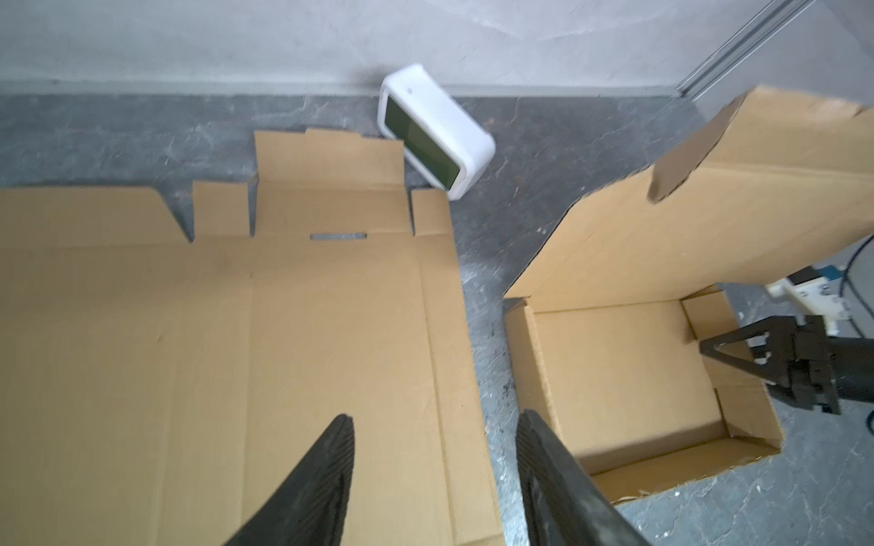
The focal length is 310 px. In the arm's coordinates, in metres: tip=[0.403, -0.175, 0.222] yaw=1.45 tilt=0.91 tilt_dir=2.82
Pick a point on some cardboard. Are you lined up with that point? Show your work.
Cardboard: pixel (186, 357)
Where the gripper would land if lowered vertically: (376, 414)
Error right in the image ≈ -0.158 m
Error up in the image ≈ 0.041 m
Image right, in the arm's axes = (cos(yaw), sin(yaw)) = (cos(1.45), sin(1.45)) = (0.121, 0.993)
Image up, in the arm's axes = (-sin(yaw), cos(yaw)) = (-0.993, 0.121)
Move = error right · image right + error up · image up = -0.158 · (0.121, 0.993) + 0.041 · (-0.993, 0.121) = (-0.060, -0.152) m
Target = tip + move = (0.403, -0.175) + (-0.060, -0.152) = (0.343, -0.327) m
Distance to move = √((-0.060)² + (-0.152)²) = 0.163 m
Lined up (within 0.02 m)? 0.163 ≥ 0.02, so no
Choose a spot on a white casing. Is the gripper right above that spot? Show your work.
White casing: pixel (432, 108)
Where the gripper would land if lowered vertically: (376, 414)
Error right in the image ≈ 0.030 m
Error up in the image ≈ 0.267 m
Image right, in the arm's axes = (cos(yaw), sin(yaw)) = (cos(1.45), sin(1.45)) = (0.121, 0.993)
Image up, in the arm's axes = (-sin(yaw), cos(yaw)) = (-0.993, 0.121)
Move = error right · image right + error up · image up = 0.030 · (0.121, 0.993) + 0.267 · (-0.993, 0.121) = (-0.262, 0.062) m
Target = tip + move = (0.403, -0.175) + (-0.262, 0.062) = (0.141, -0.113) m
Distance to move = √((-0.262)² + 0.062²) = 0.269 m
Lined up (within 0.02 m)? 0.269 ≥ 0.02, so no
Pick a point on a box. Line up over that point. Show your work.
Box: pixel (757, 198)
Where the gripper would land if lowered vertically: (376, 414)
Error right in the image ≈ 0.236 m
Error up in the image ≈ 0.128 m
Image right, in the arm's axes = (cos(yaw), sin(yaw)) = (cos(1.45), sin(1.45)) = (0.121, 0.993)
Image up, in the arm's axes = (-sin(yaw), cos(yaw)) = (-0.993, 0.121)
Move = error right · image right + error up · image up = 0.236 · (0.121, 0.993) + 0.128 · (-0.993, 0.121) = (-0.099, 0.250) m
Target = tip + move = (0.403, -0.175) + (-0.099, 0.250) = (0.304, 0.075) m
Distance to move = √((-0.099)² + 0.250²) = 0.269 m
Lined up to begin with (within 0.02 m)? 0.269 ≥ 0.02, so no
